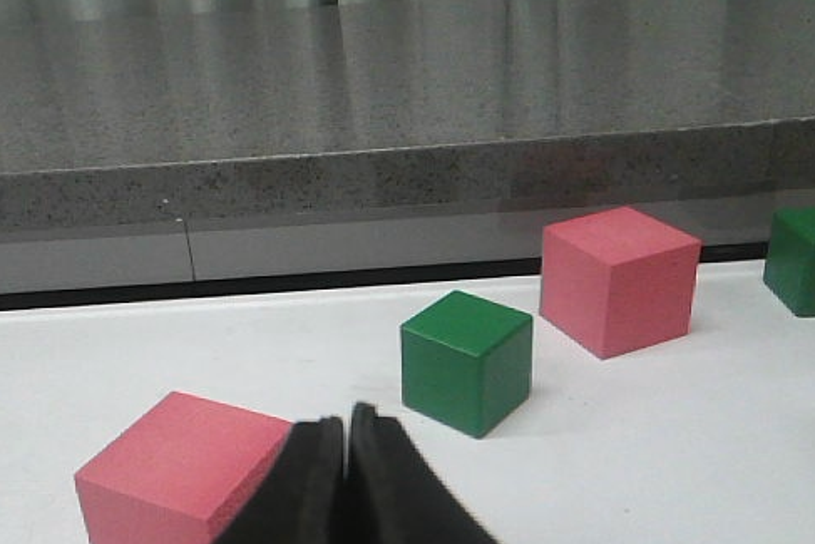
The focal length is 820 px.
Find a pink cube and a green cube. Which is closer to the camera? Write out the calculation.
Pink cube: pixel (620, 268), depth: about 42.7 cm
Green cube: pixel (467, 345), depth: about 38.1 cm
Depths: 38.1 < 42.7
Closer: green cube
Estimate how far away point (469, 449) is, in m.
0.390
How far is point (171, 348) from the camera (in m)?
0.492
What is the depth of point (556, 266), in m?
0.469
